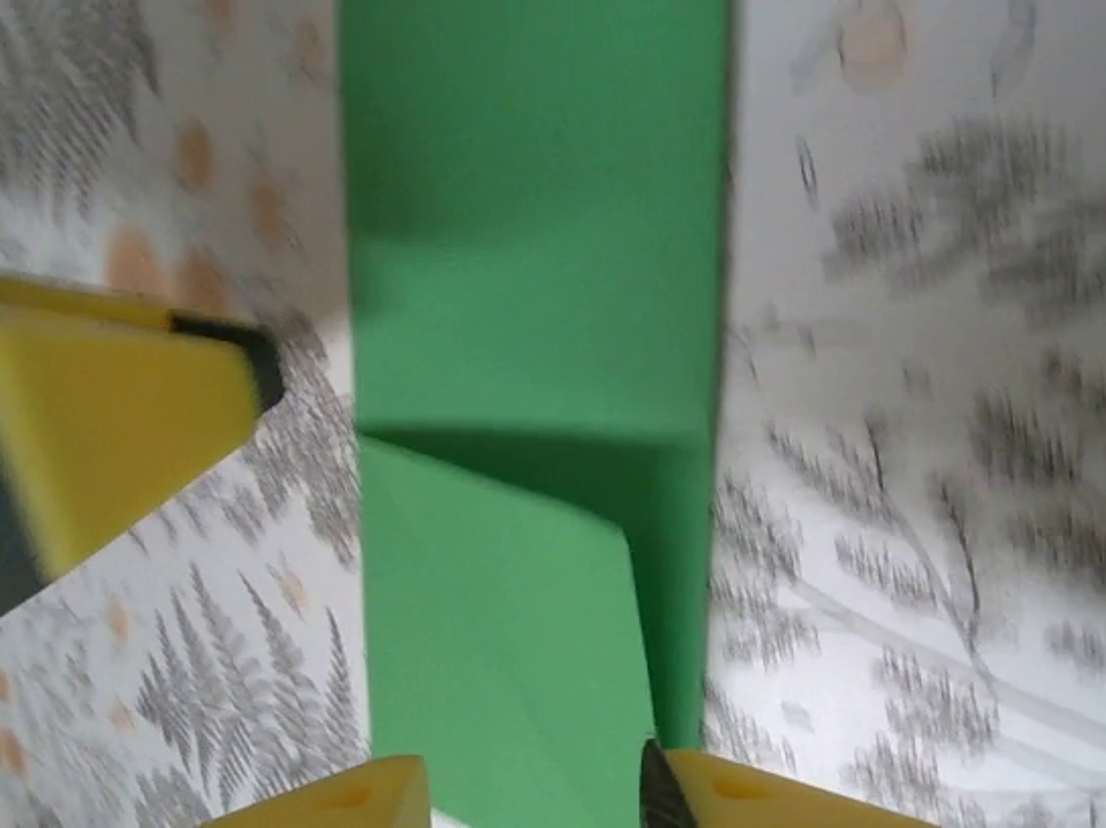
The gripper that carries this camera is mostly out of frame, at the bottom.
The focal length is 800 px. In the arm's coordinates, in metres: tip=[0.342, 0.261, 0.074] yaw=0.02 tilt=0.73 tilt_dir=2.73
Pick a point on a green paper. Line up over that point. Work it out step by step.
Green paper: pixel (510, 577)
Where the gripper would land: (757, 642)
Gap right in the picture ~ -0.057 m
Gap up in the picture ~ 0.003 m
Picture right, in the arm's axes = (cos(yaw), sin(yaw)) = (cos(0.02), sin(0.02)) = (1.000, 0.020)
Picture up, in the arm's axes = (-sin(yaw), cos(yaw)) = (-0.020, 1.000)
Move = gap right * picture right + gap up * picture up = -0.057 * (1.000, 0.020) + 0.003 * (-0.020, 1.000) = (-0.057, 0.002) m
New position = tip + move = (0.342, 0.261) + (-0.057, 0.002) = (0.285, 0.263) m
Length of the move = sqrt((-0.057)**2 + 0.002**2) = 0.057 m
Already lined up (within 0.02 m)? 0.057 >= 0.02, so no
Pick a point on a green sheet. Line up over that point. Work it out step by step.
Green sheet: pixel (536, 143)
Where the gripper would land: (757, 642)
Gap right in the picture ~ -0.045 m
Gap up in the picture ~ 0.092 m
Picture right, in the arm's axes = (cos(yaw), sin(yaw)) = (cos(0.02), sin(0.02)) = (1.000, 0.020)
Picture up, in the arm's axes = (-sin(yaw), cos(yaw)) = (-0.020, 1.000)
Move = gap right * picture right + gap up * picture up = -0.045 * (1.000, 0.020) + 0.092 * (-0.020, 1.000) = (-0.047, 0.091) m
New position = tip + move = (0.342, 0.261) + (-0.047, 0.091) = (0.295, 0.352) m
Length of the move = sqrt((-0.047)**2 + 0.091**2) = 0.102 m
Already lined up (within 0.02 m)? 0.102 >= 0.02, so no
